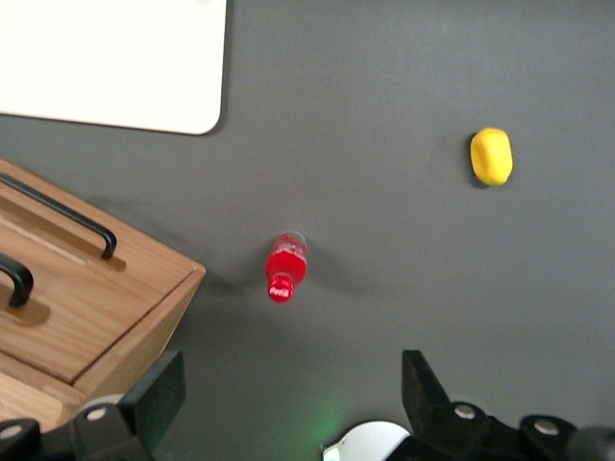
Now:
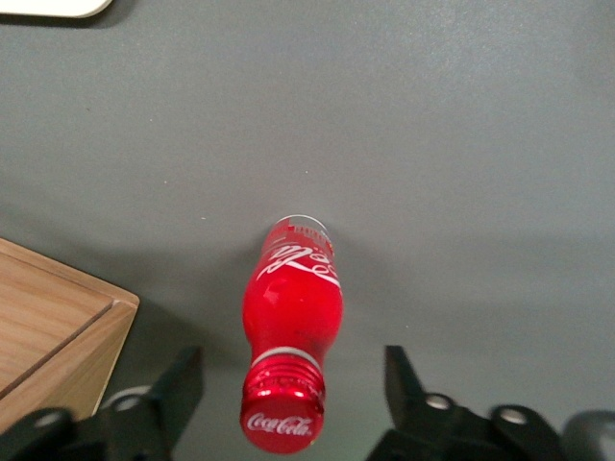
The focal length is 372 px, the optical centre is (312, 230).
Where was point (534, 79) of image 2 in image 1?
[410, 177]
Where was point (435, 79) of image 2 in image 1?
[362, 173]
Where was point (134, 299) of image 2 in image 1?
[203, 267]
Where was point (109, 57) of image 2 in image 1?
[209, 150]
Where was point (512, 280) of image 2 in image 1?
[399, 276]
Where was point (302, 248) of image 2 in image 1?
[291, 245]
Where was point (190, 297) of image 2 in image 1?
[231, 269]
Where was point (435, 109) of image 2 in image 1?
[362, 187]
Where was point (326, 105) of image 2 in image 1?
[309, 181]
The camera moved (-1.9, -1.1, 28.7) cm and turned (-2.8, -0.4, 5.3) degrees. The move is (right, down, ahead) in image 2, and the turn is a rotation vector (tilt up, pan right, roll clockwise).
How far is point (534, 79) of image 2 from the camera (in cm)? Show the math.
In image 1: (410, 177)
Lens distortion: small
Without the rotation = (410, 177) rotated by (2.8, 0.4, -5.3) degrees = (407, 149)
Disparity in x = 407 - 534 = -127 px
Pixels from centre = 407 - 312 = 95 px
Depth = (focal length * move right - pixels from centre * move ahead) / disparity = (372 * (-1.9) - 95 * 28.7) / (-127) = (-706.8 - 2726.5) / (-127) = -3433.3 / (-127) = 27.0 cm
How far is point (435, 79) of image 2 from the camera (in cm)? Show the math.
In image 1: (362, 173)
Lens distortion: small
Without the rotation = (362, 173) rotated by (2.8, 0.4, -5.3) degrees = (359, 150)
Disparity in x = 359 - 435 = -76 px
Pixels from centre = 359 - 312 = 47 px
Depth = (focal length * move right - pixels from centre * move ahead) / disparity = (372 * (-1.9) - 47 * 28.7) / (-76) = (-706.8 - 1348.9) / (-76) = -2055.7 / (-76) = 27.0 cm
